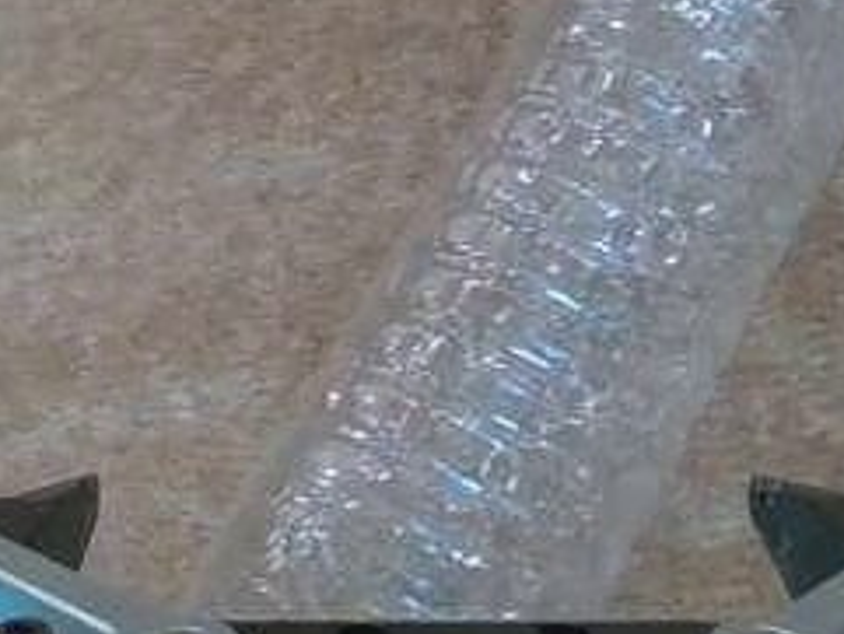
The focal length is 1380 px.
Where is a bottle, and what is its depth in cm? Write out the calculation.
Location: (485, 457)
Endpoints: (426, 218), (710, 392)
Apparent size = sqrt((710 - 426)**2 + (392 - 218)**2) = 333 px
Real size ~ 6.2 cm
Distance = focal length * real size / apparent size = 1380 * 6.2 / 333 = 25.7 cm
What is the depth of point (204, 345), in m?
0.325
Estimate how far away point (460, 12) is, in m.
0.353
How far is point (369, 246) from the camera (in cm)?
32.2
